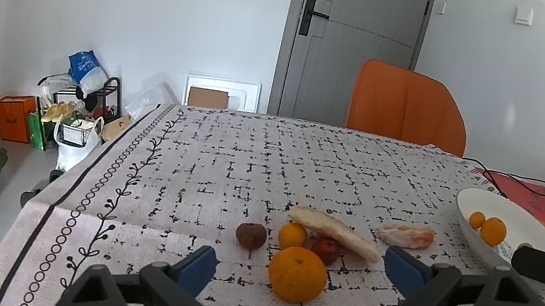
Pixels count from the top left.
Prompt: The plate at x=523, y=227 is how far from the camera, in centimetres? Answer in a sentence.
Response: The distance between the lens and the plate at x=523, y=227 is 34.1 centimetres.

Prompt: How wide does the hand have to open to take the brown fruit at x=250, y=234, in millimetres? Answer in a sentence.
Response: To grasp the brown fruit at x=250, y=234, the gripper must open about 25 millimetres.

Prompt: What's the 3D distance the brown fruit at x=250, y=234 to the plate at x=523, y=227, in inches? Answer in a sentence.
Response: Between the brown fruit at x=250, y=234 and the plate at x=523, y=227, the distance is 16.0 inches.

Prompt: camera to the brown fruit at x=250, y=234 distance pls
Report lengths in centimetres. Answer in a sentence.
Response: The range from the camera to the brown fruit at x=250, y=234 is 22.7 centimetres.

